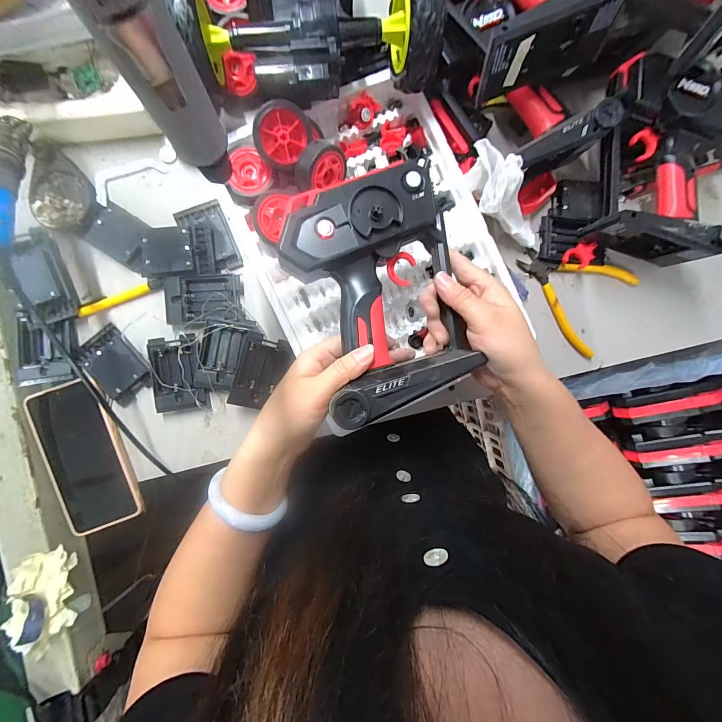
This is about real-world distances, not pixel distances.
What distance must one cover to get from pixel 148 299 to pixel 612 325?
1.849 ft

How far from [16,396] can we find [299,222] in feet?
1.22

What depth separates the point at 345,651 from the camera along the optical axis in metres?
0.16

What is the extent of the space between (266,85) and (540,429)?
0.41 m

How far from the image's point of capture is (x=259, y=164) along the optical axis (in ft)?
1.17

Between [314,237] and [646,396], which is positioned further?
[646,396]

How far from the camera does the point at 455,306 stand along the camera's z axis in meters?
0.28

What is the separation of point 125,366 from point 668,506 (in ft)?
2.78

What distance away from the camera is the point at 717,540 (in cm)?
53.4

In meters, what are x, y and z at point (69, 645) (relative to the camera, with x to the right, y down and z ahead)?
(-0.312, 0.304, 0.362)

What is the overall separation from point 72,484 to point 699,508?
2.938ft

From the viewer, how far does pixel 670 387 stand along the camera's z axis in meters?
0.54

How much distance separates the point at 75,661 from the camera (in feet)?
1.19

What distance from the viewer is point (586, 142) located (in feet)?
1.18

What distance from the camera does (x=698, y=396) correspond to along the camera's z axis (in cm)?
51.7

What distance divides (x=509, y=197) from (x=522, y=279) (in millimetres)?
102

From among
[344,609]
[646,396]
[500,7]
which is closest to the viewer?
[344,609]

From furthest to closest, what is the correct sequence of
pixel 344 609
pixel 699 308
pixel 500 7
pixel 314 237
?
pixel 699 308, pixel 500 7, pixel 314 237, pixel 344 609

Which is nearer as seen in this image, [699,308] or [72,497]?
[72,497]

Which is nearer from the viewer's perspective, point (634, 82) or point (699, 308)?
point (634, 82)

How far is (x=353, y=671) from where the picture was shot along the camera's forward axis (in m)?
0.15

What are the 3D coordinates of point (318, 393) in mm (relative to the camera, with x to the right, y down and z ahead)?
(-33, 25, 260)

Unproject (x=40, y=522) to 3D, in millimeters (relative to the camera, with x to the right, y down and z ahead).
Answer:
(-341, 172, 360)
